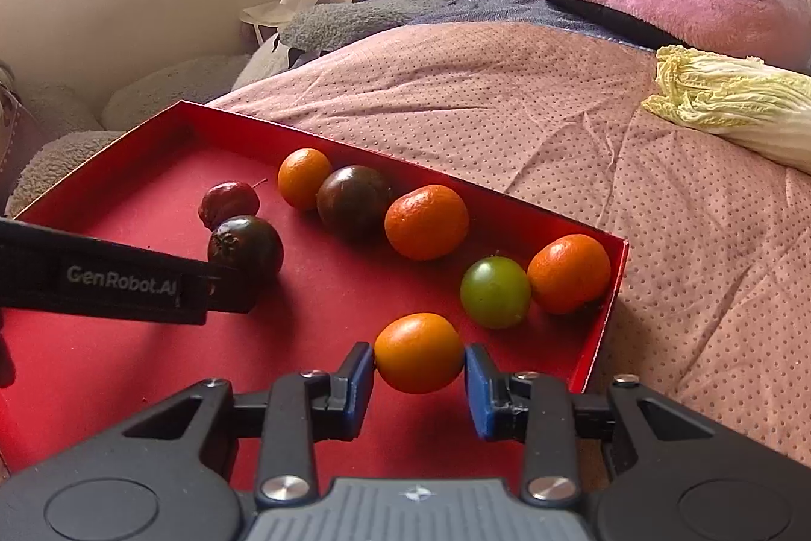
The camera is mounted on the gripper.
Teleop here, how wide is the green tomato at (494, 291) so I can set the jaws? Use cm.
roughly 3.1 cm
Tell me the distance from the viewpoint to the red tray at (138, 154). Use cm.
roughly 29.1 cm
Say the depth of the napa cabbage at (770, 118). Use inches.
roughly 10.0 in
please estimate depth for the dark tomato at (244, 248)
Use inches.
roughly 7.6 in
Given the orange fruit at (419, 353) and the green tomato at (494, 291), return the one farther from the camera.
the green tomato
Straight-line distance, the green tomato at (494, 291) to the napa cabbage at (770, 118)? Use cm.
roughly 27.1 cm
